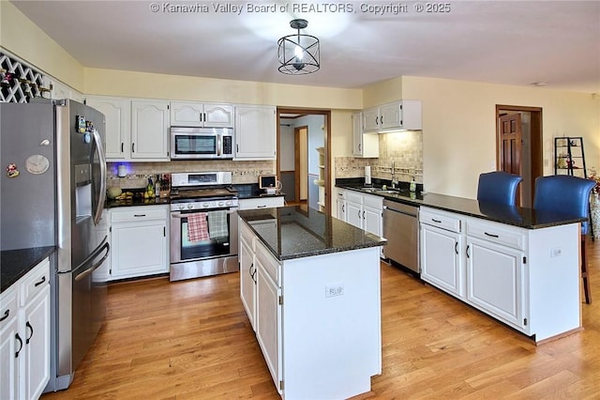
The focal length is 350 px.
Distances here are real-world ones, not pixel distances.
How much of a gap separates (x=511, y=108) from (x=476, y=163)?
114 centimetres

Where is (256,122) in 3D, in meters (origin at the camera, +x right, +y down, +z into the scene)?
(-0.58, -1.02, 4.57)

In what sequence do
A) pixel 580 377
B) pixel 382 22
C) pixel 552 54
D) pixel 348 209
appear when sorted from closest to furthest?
pixel 580 377
pixel 382 22
pixel 552 54
pixel 348 209

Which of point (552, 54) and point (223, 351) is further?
point (552, 54)

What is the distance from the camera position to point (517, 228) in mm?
2479

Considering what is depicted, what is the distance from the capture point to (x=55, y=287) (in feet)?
6.66

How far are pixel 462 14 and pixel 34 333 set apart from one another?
3375 millimetres

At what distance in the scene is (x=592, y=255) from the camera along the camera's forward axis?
4441mm

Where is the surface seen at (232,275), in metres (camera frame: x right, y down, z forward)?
(-0.81, 0.90, 4.11)

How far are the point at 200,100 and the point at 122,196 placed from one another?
1485mm

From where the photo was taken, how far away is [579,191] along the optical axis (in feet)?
9.06

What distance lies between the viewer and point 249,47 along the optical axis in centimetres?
322

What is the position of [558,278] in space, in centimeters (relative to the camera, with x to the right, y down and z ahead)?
(191, 58, 256)

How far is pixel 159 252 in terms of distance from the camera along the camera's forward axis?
12.8ft

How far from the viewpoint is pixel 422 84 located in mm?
4391

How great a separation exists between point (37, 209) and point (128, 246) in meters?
1.91

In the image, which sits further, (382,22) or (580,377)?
(382,22)

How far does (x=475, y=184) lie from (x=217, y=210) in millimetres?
3525

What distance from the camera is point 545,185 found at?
3.07m

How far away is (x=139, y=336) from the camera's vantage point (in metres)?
2.71

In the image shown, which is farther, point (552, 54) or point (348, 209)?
point (348, 209)

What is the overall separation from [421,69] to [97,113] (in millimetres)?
3389

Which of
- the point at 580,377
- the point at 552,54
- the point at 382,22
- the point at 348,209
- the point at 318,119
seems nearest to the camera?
the point at 580,377
